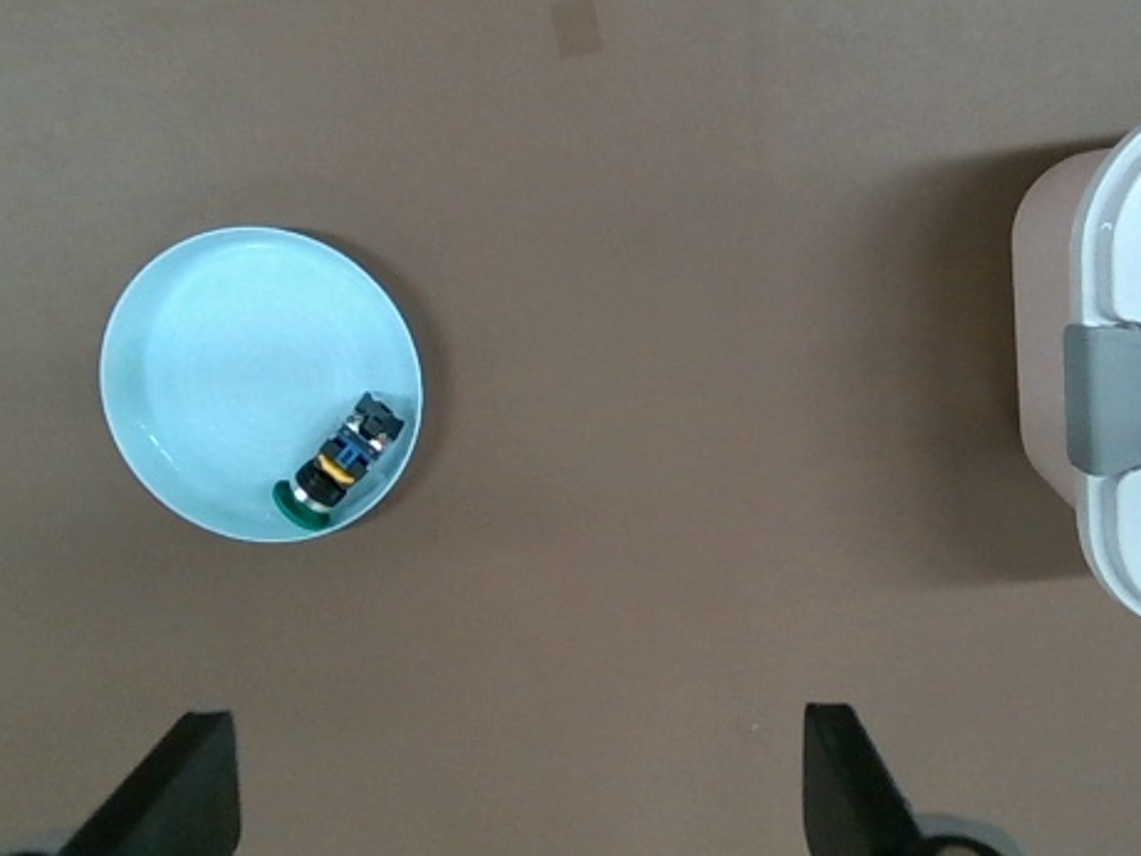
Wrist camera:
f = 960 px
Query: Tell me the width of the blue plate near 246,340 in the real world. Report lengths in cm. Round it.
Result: 19 centimeters.
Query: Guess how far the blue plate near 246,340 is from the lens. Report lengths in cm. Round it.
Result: 56 centimeters.
